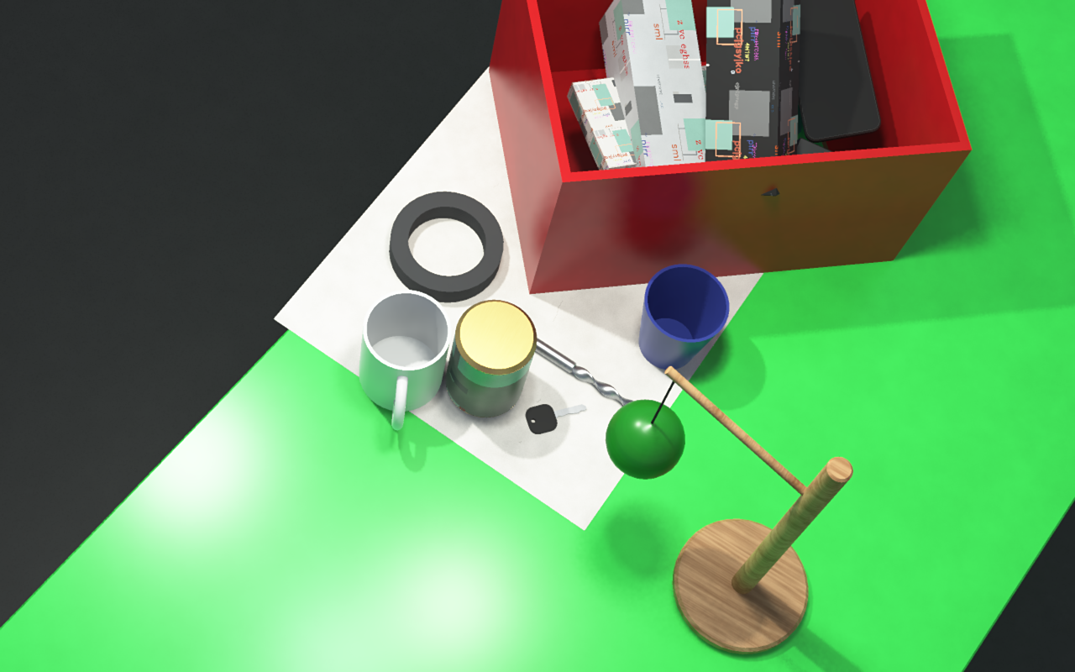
point-to-point distance the key at pixel x=547, y=417–pixel x=794, y=171 ... 0.33 m
the box at pixel x=657, y=78 depth value ... 1.57 m
camera-to-key at pixel x=547, y=417 distance ... 1.59 m
range to pixel x=264, y=343 ... 2.59 m
farther from camera (pixel x=149, y=229 vs pixel x=425, y=149) ... pixel x=149, y=229
straight-line distance the box at pixel x=657, y=78 to pixel x=425, y=149 ... 0.26 m
